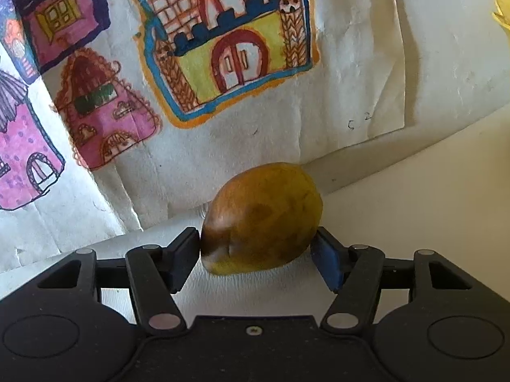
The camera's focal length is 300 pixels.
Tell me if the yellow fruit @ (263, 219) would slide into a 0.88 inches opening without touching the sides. no
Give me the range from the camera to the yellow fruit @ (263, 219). 4 inches
